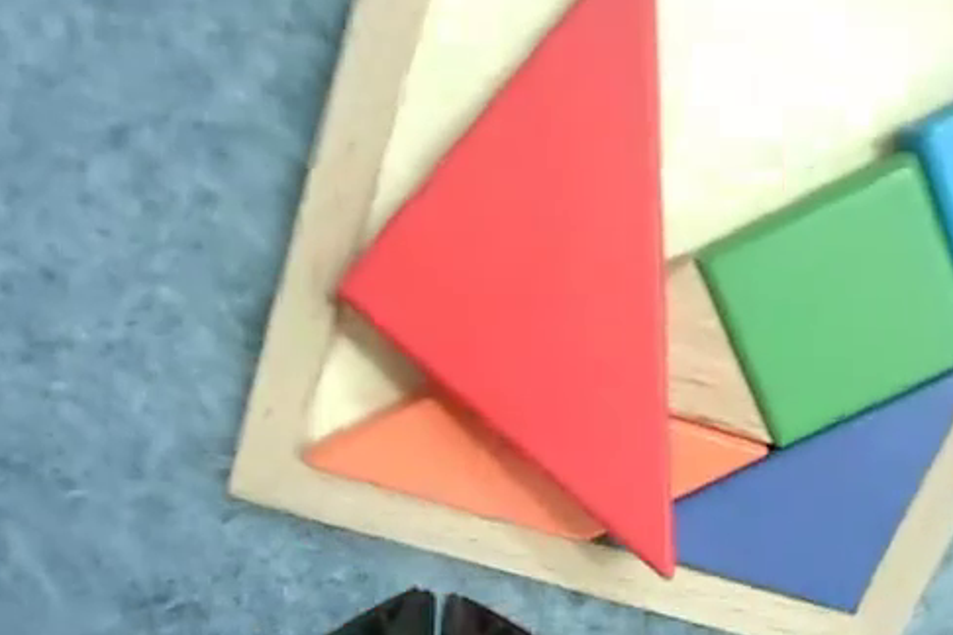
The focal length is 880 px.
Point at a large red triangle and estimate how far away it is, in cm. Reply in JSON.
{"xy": [538, 304], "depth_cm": 14.1}
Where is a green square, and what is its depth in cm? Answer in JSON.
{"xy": [842, 296], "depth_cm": 14.2}
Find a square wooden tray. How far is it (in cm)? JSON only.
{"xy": [295, 473], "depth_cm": 15.2}
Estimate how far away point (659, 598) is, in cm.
16.0
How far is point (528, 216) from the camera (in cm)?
13.9
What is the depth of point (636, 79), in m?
0.134
